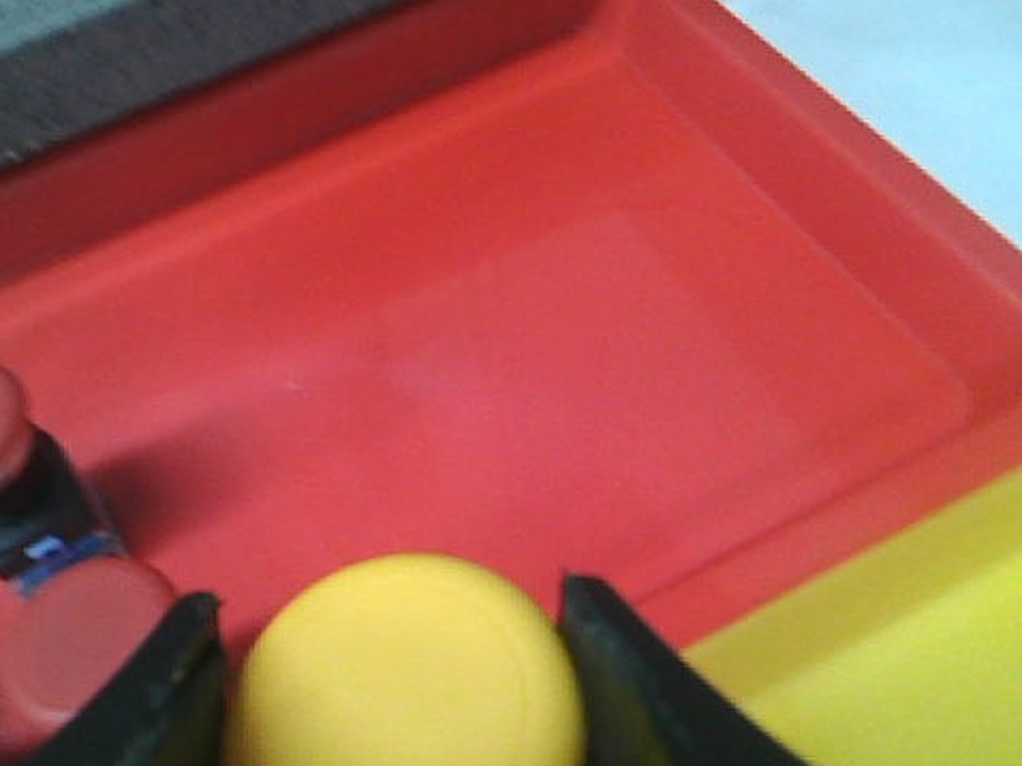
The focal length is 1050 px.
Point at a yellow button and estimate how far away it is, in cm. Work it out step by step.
Location: (405, 745)
Edges: (227, 736), (582, 736)
Apparent size = 582 − 227 = 355 px
Actual size ≈ 3.3 cm
Depth = focal length × actual size ÷ apparent size = 1050 × 3.3 ÷ 355 = 9.8 cm
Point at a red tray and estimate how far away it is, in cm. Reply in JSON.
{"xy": [524, 277], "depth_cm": 35.1}
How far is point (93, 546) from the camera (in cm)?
29.5
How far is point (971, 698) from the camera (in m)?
0.26
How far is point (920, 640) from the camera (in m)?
0.26
